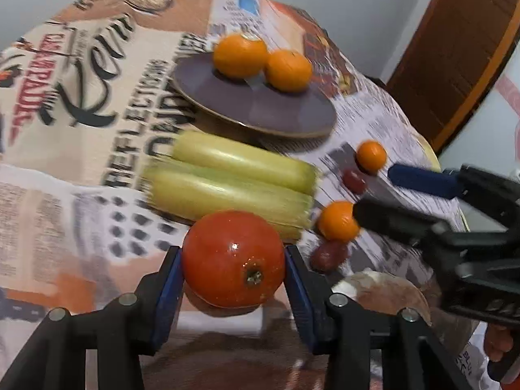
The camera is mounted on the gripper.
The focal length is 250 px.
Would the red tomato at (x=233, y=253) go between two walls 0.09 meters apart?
yes
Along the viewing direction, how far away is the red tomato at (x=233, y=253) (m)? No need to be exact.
0.10
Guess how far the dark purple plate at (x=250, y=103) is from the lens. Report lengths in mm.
262
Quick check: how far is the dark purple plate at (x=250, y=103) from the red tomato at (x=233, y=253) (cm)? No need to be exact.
20
